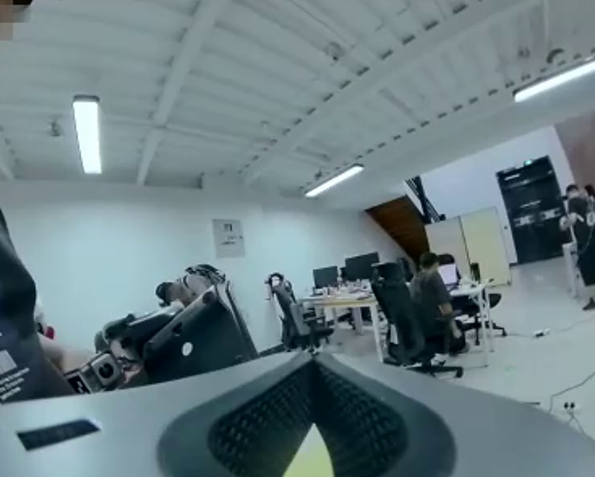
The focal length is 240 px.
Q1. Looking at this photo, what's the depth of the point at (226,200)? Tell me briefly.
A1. 386 cm from the camera.

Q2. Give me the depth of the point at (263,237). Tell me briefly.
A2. Maybe 413 cm.

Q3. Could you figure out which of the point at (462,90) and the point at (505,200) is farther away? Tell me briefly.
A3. the point at (505,200)

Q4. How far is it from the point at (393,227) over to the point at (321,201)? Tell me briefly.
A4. Close to 217 cm.

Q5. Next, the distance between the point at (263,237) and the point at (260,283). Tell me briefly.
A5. 77 cm or so.

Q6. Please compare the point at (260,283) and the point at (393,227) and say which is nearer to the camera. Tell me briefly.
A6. The closer one is the point at (260,283).

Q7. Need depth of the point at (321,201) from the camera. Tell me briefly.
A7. It's about 527 cm away.

